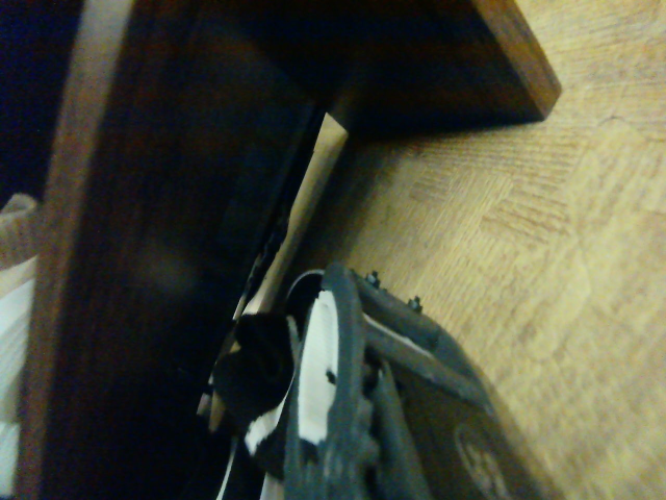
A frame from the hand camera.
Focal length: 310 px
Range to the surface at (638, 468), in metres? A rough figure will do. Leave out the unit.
0.05

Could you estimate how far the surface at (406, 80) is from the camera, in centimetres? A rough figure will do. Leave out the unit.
14

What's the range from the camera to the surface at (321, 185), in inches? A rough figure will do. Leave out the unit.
15

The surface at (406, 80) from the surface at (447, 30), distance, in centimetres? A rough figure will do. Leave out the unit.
4

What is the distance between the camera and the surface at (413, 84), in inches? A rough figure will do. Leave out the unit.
6

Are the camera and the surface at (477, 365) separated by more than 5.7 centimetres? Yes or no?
yes

